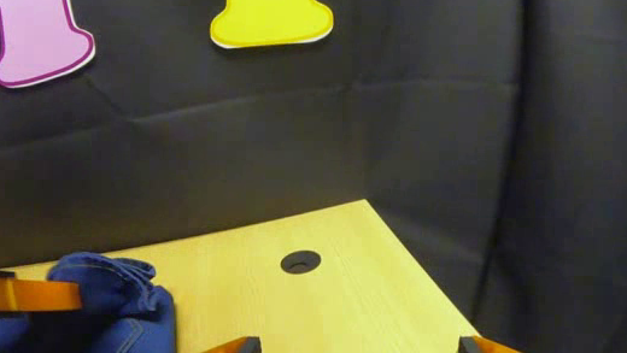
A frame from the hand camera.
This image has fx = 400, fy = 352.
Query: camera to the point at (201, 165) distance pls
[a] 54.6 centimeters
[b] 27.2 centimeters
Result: a
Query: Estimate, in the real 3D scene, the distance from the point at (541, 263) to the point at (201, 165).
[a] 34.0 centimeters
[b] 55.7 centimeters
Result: b
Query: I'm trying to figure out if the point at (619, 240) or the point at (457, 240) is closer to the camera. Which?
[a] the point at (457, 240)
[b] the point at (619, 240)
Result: b
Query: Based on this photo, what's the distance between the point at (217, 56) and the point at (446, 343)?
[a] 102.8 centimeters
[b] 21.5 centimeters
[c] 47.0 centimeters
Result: c
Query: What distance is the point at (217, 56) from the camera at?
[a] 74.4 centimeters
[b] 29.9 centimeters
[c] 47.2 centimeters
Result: c
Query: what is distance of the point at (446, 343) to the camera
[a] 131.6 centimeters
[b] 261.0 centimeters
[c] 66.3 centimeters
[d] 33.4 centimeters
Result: d
